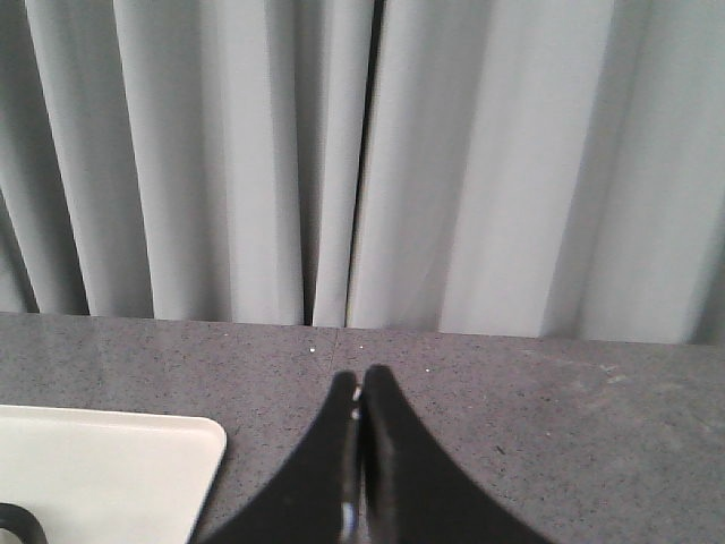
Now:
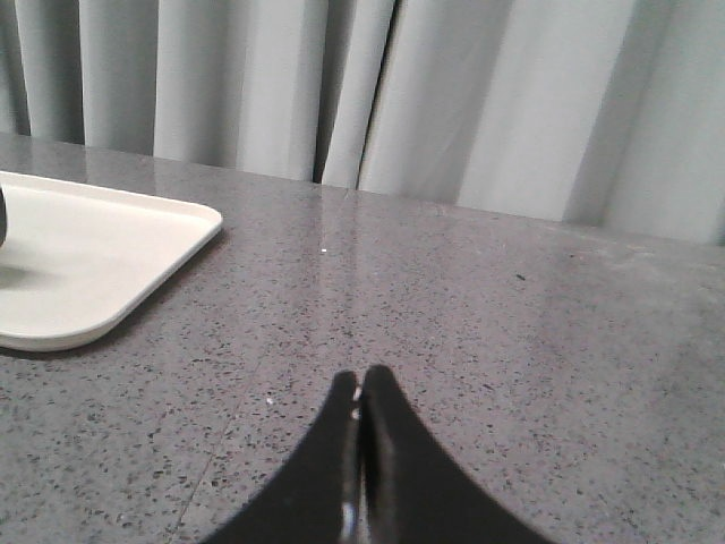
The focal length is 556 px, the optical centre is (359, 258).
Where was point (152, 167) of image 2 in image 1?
[154, 339]
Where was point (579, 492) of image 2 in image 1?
out of view
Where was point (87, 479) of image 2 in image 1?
out of view
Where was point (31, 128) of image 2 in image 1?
[38, 305]
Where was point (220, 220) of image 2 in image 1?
[223, 438]
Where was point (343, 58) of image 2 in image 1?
[318, 220]
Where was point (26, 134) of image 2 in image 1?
[35, 312]
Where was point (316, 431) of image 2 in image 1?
on the gripper
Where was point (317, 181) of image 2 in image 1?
[308, 324]
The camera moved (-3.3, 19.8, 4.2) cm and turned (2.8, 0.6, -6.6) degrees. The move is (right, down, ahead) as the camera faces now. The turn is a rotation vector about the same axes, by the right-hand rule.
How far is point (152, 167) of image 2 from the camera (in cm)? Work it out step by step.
Match in image 1: (154, 339)
Lens distortion: small
With the camera's turn undone = (154, 339) rotated by (-2.8, -0.6, 6.6) degrees = (136, 342)
Parallax in y = 342 - 167 = 175 px
Pixels from centre = 342 - 258 = 84 px
Depth = (focal length * move down - pixels from centre * move ahead) / parallax = (556 * 19.8 - 84 * 4.2) / 175 = (11008.8 - 352.8) / 175 = 10656 / 175 = 60.9 cm
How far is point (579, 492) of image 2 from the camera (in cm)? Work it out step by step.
Match in image 1: out of view, so can't triangulate
Depth by eye: about 24.2 cm
